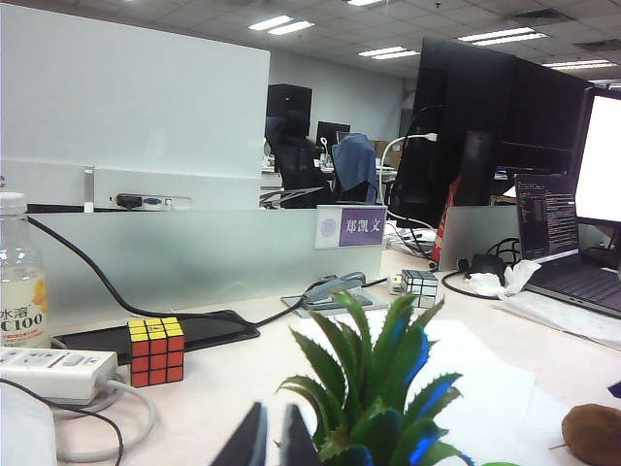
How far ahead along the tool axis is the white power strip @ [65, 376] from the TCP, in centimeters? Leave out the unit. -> 24.8
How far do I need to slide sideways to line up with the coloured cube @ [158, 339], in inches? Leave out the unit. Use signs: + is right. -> -6.9
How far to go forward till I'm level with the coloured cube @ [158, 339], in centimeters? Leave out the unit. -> 31.2
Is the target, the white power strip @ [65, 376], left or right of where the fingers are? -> left
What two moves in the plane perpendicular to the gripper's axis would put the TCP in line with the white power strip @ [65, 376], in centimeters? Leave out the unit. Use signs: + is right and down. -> [-24.3, 25.5]
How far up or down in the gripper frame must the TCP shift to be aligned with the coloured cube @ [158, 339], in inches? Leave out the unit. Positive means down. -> 10.5
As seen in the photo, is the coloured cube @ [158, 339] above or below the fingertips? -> above
